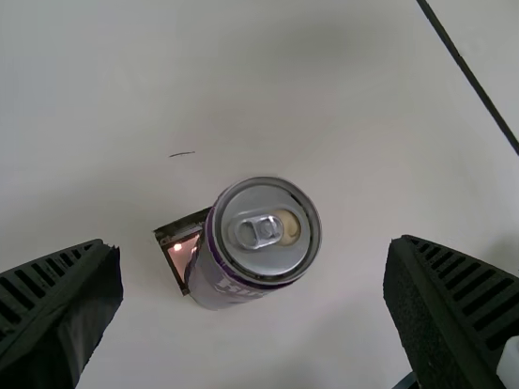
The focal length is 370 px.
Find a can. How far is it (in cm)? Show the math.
Position in the image: (260, 241)
Opposite edges: (225, 190), (271, 291)
Size in the image = √((271 - 225)² + (291 - 190)²) = 111 px
True size ≈ 5.5 cm
Distance = focal length · true size / size in the image = 370 · 5.5 / 111 = 18.3 cm
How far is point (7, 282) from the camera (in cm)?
8.7
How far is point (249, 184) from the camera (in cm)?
18.8
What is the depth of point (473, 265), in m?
0.093
